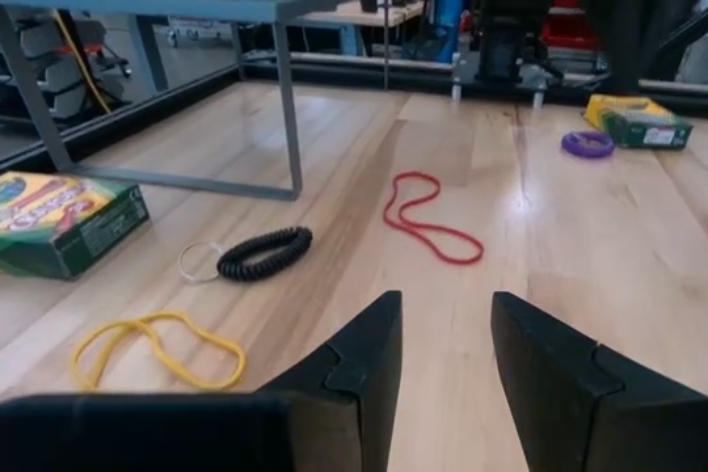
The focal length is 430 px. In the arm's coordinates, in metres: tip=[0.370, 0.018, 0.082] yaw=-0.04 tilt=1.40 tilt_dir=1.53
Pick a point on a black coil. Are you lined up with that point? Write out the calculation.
Black coil: at (290, 240)
Going straight down, the gripper lands: below the image
Error right in the image ≈ -0.088 m
Error up in the image ≈ 0.154 m
Image right, in the arm's axes = (cos(yaw), sin(yaw)) = (cos(-0.04), sin(-0.04)) = (0.999, -0.040)
Image up, in the arm's axes = (-sin(yaw), cos(yaw)) = (0.040, 0.999)
Move = error right × image right + error up × image up = -0.088 × (0.999, -0.040) + 0.154 × (0.040, 0.999) = (-0.082, 0.157) m
Goal = tip + move = (0.370, 0.018) + (-0.082, 0.157) = (0.288, 0.175) m
Distance to move = √((-0.082)² + 0.157²) = 0.177 m
Lined up (within 0.02 m)? 0.177 ≥ 0.02, so no
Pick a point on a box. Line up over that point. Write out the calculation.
Box: at (62, 216)
Going straight down, the gripper lands: below the image
Error right in the image ≈ -0.216 m
Error up in the image ≈ 0.134 m
Image right, in the arm's axes = (cos(yaw), sin(yaw)) = (cos(-0.04), sin(-0.04)) = (0.999, -0.040)
Image up, in the arm's axes = (-sin(yaw), cos(yaw)) = (0.040, 0.999)
Move = error right × image right + error up × image up = -0.216 × (0.999, -0.040) + 0.134 × (0.040, 0.999) = (-0.210, 0.143) m
Goal = tip + move = (0.370, 0.018) + (-0.210, 0.143) = (0.160, 0.161) m
Distance to move = √((-0.210)² + 0.143²) = 0.254 m
Lined up already (within 0.02 m)? 0.254 ≥ 0.02, so no
